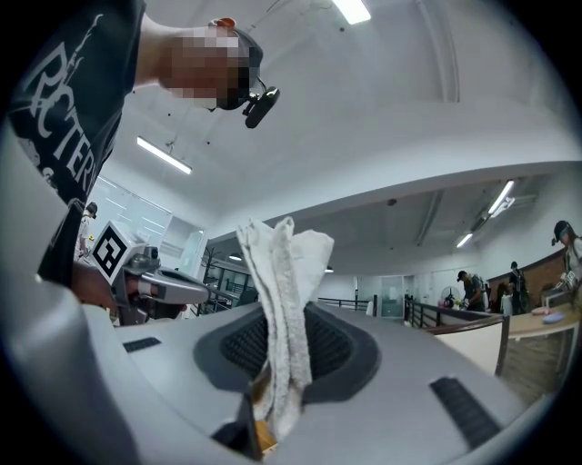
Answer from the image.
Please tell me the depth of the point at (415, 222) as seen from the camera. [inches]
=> 128.5 inches
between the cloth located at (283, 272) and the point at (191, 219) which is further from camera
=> the point at (191, 219)
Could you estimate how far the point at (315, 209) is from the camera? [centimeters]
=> 156.8 centimeters
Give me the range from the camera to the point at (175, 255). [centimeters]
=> 366.8 centimeters
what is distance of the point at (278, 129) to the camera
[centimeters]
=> 217.3 centimeters
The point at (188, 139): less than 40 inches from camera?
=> no
